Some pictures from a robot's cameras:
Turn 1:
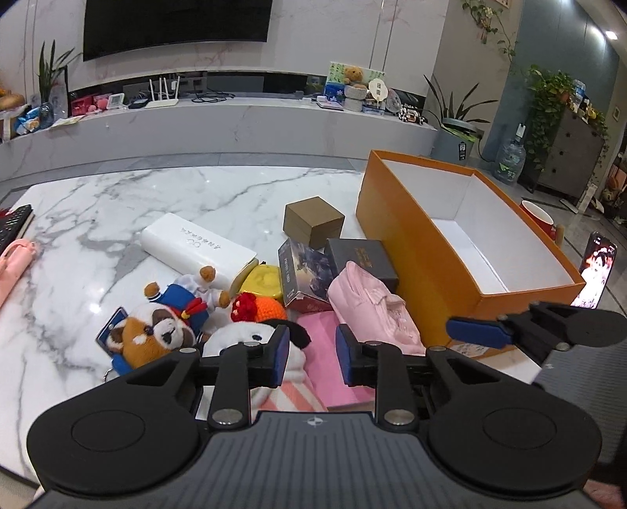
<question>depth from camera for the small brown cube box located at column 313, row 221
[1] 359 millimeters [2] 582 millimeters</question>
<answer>1</answer>
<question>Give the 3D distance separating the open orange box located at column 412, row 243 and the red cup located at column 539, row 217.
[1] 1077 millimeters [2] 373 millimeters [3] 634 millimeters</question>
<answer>2</answer>
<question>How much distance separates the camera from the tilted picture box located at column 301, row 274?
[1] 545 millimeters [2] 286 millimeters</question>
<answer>2</answer>
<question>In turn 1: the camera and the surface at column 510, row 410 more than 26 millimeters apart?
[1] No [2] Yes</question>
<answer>2</answer>
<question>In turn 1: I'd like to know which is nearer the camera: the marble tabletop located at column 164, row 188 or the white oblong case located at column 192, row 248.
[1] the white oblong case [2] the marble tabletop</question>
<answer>1</answer>
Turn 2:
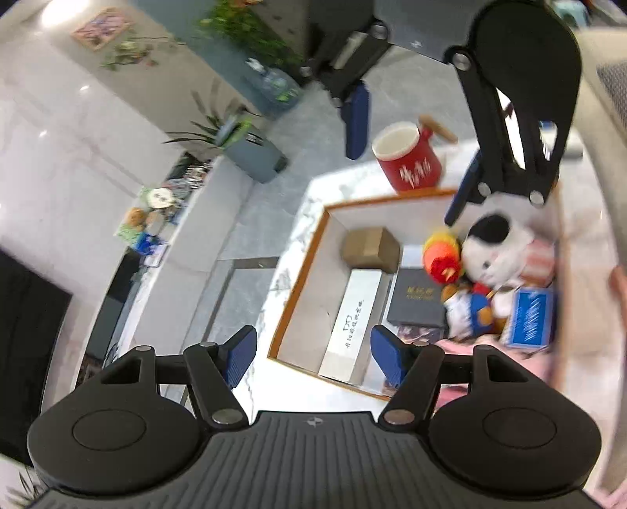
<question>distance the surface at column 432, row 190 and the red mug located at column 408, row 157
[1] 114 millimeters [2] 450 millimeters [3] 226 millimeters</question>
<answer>1</answer>
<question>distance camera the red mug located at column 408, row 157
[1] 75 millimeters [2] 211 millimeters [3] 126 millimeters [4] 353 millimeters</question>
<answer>4</answer>
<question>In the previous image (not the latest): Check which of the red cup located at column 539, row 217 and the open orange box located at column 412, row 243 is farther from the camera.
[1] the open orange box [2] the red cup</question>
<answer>2</answer>
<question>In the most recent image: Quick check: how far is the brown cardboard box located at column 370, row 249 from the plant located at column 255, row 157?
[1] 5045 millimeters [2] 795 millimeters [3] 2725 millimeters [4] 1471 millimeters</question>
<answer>4</answer>
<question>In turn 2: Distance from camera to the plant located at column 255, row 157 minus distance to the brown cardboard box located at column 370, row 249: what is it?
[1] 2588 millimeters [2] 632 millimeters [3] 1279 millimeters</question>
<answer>3</answer>
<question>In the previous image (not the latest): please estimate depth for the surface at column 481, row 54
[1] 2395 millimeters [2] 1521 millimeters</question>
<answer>2</answer>
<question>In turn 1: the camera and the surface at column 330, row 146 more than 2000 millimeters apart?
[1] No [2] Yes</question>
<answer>1</answer>
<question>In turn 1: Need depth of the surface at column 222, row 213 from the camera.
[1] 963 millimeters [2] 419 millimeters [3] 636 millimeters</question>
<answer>2</answer>
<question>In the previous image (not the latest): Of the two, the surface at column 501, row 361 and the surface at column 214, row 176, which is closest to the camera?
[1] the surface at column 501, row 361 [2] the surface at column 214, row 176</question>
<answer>1</answer>
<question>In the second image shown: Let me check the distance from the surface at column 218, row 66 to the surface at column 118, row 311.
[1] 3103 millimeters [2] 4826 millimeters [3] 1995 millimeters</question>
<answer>3</answer>
